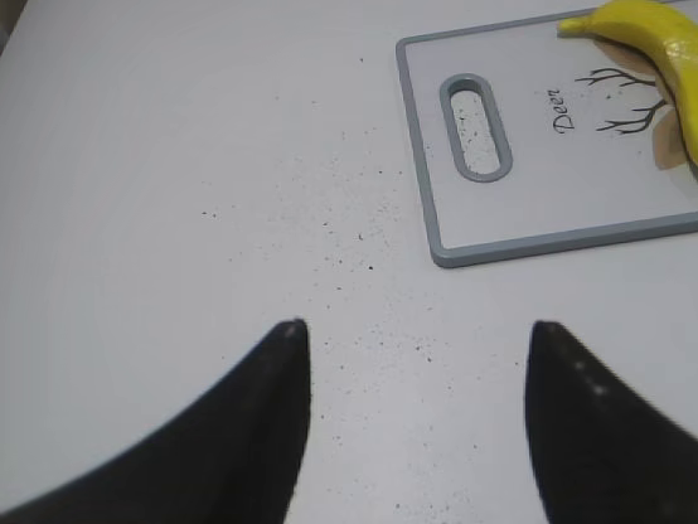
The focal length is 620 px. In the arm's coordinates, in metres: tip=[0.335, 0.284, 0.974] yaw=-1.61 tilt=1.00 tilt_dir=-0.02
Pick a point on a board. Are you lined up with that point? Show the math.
Board: pixel (529, 203)
Spot straight below the gripper: below the image
Gap right in the image ≈ 0.073 m
Gap up in the image ≈ 0.206 m
Image right, in the arm's axes = (cos(yaw), sin(yaw)) = (cos(-1.61), sin(-1.61)) = (-0.039, -0.999)
Image up, in the arm's axes = (-sin(yaw), cos(yaw)) = (0.999, -0.039)
Move = gap right × image right + gap up × image up = 0.073 × (-0.039, -0.999) + 0.206 × (0.999, -0.039) = (0.203, -0.081) m
New position = tip + move = (0.335, 0.284) + (0.203, -0.081) = (0.538, 0.203) m
Distance to move = √(0.203² + (-0.081)²) = 0.219 m
Lined up (within 0.02 m)? 0.219 ≥ 0.02, so no
